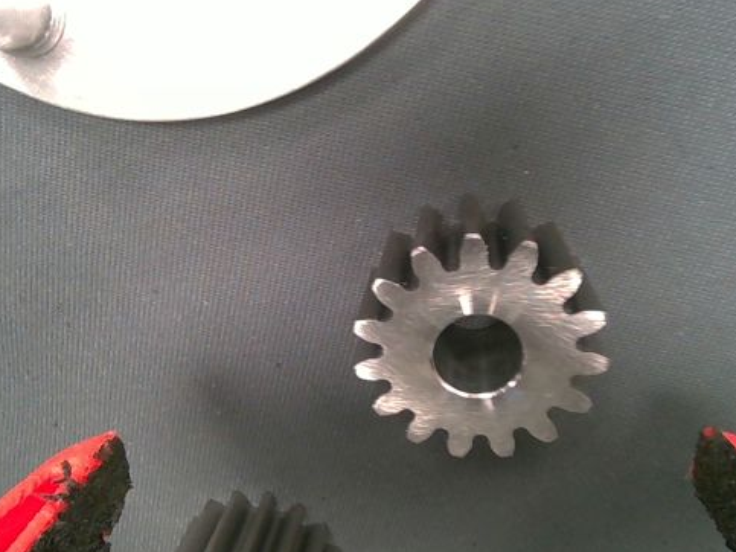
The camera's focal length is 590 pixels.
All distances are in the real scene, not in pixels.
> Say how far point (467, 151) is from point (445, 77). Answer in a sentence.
A string stretched from point (467, 151) to point (445, 77) would measure 0.5 inches.
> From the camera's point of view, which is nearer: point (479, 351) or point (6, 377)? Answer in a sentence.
In the depth comparison of point (479, 351) and point (6, 377), the closer one is point (479, 351).
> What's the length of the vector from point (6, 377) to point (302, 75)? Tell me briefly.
The estimated distance from point (302, 75) to point (6, 377) is 4.2 inches.
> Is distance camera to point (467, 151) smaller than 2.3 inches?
No.
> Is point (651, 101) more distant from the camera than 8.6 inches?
No.
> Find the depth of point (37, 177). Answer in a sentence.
The estimated depth of point (37, 177) from the camera is 4.8 inches.
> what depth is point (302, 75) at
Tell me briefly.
Looking through the camera, point (302, 75) is about 4.0 inches away.
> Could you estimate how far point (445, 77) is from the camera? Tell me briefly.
The picture puts point (445, 77) at a depth of 4.2 inches.
